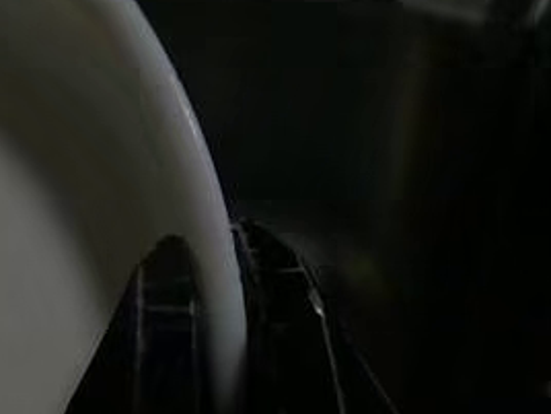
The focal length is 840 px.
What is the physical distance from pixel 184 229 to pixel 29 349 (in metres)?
0.05

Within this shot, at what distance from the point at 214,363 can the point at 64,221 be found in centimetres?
5.0

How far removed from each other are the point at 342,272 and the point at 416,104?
0.373ft

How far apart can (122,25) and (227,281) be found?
0.03 m

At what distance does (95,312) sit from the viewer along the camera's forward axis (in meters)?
0.12

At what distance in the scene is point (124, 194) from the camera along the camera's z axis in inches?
4.36

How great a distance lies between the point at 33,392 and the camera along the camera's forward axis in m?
0.13

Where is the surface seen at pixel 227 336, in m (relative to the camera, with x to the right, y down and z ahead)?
(-0.005, 0.012, 0.081)

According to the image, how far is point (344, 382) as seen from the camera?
76mm

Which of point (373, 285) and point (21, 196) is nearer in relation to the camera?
point (21, 196)

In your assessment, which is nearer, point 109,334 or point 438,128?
point 109,334

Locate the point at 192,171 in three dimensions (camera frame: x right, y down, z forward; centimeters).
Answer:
(-0.9, -0.4, 8.5)

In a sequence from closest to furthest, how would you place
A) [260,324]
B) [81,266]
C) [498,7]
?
[260,324] → [81,266] → [498,7]

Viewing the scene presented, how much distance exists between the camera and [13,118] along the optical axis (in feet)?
0.40

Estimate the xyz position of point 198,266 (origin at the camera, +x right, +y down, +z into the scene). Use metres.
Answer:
(-0.008, 0.006, 0.085)

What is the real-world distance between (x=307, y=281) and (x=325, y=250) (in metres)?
0.43

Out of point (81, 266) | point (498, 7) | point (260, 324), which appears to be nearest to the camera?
point (260, 324)

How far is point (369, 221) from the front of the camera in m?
0.50

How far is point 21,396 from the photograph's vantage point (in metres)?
0.13

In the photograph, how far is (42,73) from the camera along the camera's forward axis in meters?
0.11

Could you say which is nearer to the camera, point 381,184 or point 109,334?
point 109,334

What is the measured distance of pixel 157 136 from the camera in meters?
0.09

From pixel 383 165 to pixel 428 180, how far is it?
0.03 metres
